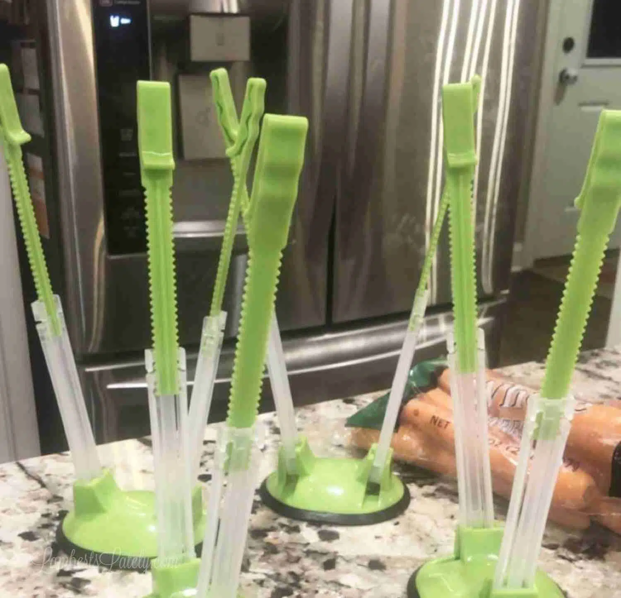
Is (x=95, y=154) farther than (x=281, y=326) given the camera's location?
No

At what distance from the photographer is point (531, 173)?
3.23 metres

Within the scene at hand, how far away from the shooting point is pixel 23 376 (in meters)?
1.32

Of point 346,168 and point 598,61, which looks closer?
point 346,168

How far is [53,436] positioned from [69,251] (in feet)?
1.37

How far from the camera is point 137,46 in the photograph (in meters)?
1.07

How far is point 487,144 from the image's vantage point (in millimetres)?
1408

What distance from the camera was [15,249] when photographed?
1.24m

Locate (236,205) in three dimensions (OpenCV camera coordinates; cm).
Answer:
(-5, -6, 46)

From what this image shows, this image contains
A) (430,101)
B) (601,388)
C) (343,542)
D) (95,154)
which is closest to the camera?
(343,542)

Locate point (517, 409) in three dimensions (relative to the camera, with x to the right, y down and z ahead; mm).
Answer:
(192, 102, 666)

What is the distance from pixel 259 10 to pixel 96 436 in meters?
0.77

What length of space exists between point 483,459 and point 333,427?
11.5 inches

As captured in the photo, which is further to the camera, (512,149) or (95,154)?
(512,149)

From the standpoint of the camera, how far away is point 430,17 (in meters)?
1.26

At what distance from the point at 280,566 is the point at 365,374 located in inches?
34.3

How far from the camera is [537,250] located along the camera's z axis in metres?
3.52

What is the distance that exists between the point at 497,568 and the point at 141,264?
867 millimetres

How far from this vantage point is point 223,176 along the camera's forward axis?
122cm

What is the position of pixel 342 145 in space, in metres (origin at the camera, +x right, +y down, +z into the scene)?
(0.06, -0.27, 1.26)

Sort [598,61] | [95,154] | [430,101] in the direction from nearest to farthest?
[95,154] → [430,101] → [598,61]

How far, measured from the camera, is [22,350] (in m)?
1.31

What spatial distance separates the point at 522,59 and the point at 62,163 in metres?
0.87
